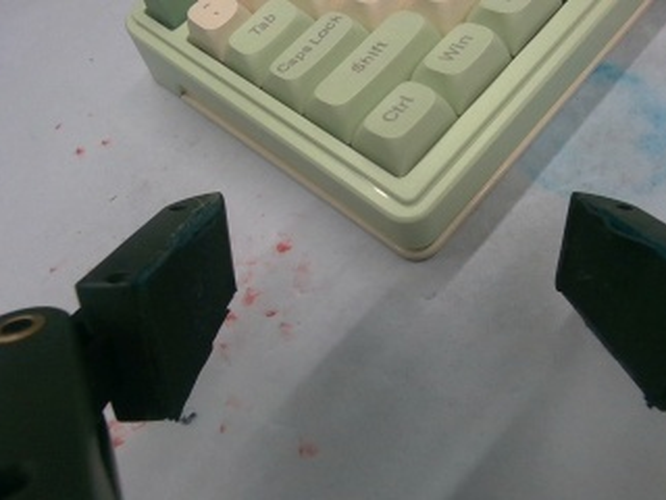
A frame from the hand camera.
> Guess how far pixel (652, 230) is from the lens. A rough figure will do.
The camera is 76 millimeters from pixel (652, 230).
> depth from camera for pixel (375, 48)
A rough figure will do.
I'd estimate 122 millimeters.
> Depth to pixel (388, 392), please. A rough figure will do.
That's 111 millimeters.
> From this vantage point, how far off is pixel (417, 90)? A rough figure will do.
It's about 112 millimeters away.
